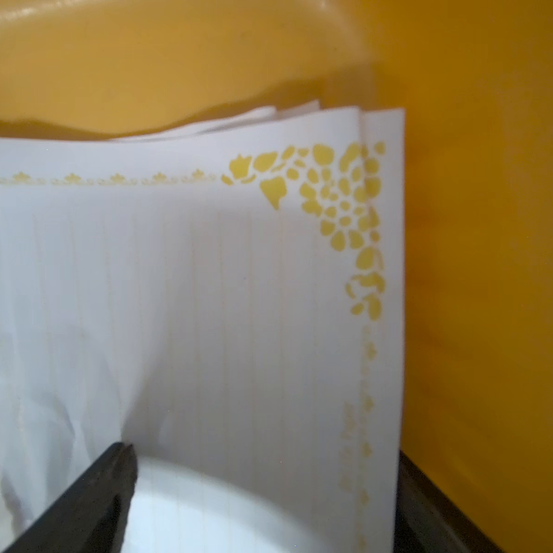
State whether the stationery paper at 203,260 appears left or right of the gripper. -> Left
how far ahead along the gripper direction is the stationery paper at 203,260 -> 1.6 cm
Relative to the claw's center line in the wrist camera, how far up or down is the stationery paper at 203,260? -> 5.4 cm up
